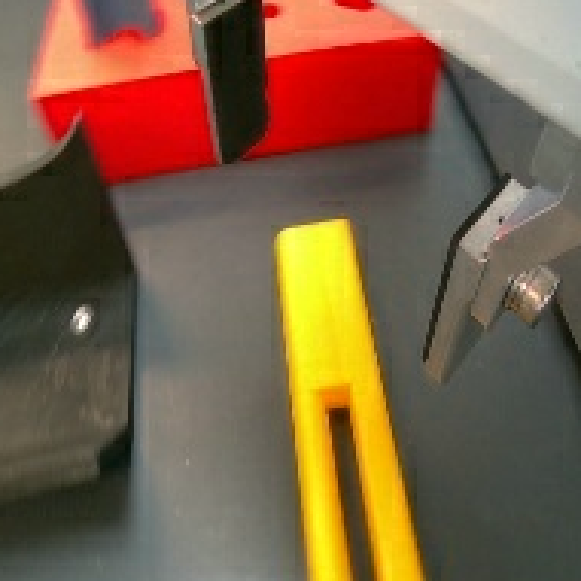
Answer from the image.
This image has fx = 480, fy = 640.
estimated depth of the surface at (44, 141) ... 32.5 cm
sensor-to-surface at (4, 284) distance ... 24.4 cm
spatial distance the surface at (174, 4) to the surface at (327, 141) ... 11.3 cm
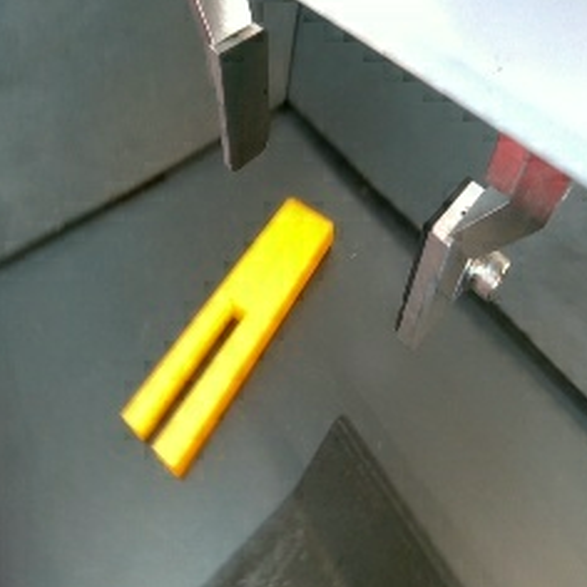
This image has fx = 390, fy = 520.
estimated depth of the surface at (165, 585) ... 17.4 cm
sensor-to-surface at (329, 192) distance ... 29.7 cm
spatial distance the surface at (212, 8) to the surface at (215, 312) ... 12.2 cm
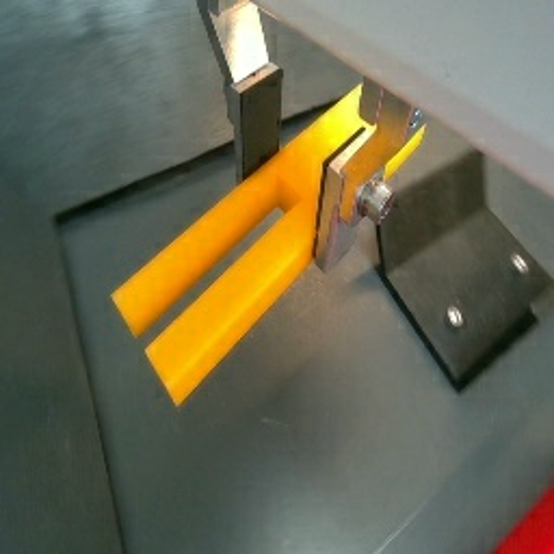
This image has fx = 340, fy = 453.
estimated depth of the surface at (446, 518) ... 19.0 cm
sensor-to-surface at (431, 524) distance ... 18.8 cm
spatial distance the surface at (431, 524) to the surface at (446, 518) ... 1.0 cm
